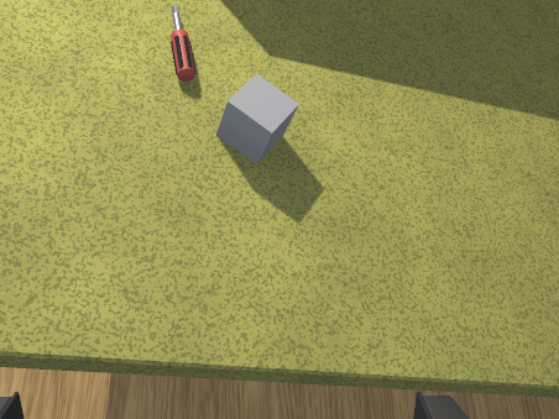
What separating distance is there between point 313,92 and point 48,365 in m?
0.308

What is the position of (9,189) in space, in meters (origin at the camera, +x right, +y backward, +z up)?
(-0.176, -0.350, 0.013)

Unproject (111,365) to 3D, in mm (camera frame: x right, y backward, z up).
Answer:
(-102, -322, -95)

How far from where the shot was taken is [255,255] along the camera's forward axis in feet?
1.250

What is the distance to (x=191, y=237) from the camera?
0.373 metres

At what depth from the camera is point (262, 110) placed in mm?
398

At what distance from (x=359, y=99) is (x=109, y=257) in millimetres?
270

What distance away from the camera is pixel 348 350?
36.5 centimetres

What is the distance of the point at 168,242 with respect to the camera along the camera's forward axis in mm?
365

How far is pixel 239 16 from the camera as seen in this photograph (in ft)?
1.651

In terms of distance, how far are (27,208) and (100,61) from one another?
142mm

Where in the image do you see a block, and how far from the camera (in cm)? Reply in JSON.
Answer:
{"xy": [256, 119], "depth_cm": 39.2}

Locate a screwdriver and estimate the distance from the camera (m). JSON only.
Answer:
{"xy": [182, 50], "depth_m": 0.439}

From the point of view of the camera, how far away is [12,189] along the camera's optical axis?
0.351 meters

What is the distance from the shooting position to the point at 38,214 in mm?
347
